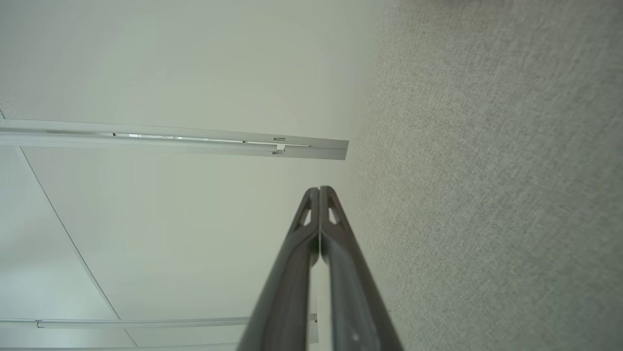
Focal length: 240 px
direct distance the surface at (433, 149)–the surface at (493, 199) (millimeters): 64
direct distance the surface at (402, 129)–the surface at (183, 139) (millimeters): 654
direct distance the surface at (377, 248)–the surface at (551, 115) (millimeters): 201
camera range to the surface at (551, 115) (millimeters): 111
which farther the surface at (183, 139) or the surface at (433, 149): surface at (183, 139)
